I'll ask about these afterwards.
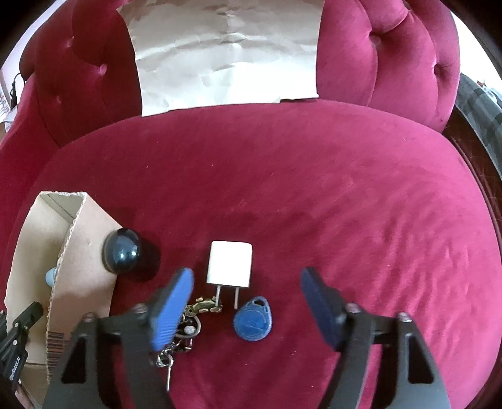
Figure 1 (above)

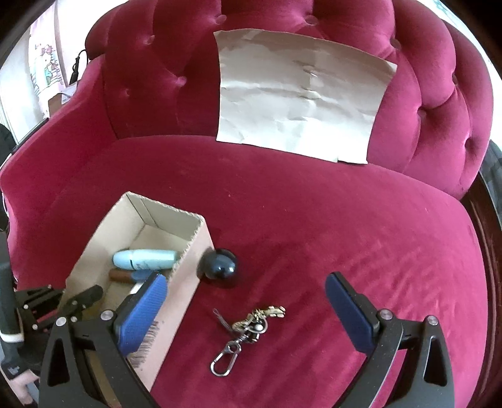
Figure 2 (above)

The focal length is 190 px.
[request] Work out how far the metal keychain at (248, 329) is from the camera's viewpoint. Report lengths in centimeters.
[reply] I'd say 17.2 cm.
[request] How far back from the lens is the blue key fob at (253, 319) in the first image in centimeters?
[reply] Its depth is about 12.1 cm.
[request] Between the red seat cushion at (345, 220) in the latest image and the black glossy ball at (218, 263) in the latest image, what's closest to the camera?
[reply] The black glossy ball is closer to the camera.
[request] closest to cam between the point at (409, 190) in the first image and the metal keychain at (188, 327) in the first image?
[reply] That's the metal keychain at (188, 327) in the first image.
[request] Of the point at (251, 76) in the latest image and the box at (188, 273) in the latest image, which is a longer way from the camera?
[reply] The point at (251, 76) in the latest image is farther.
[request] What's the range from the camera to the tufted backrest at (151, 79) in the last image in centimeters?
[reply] 33.1 cm or so.
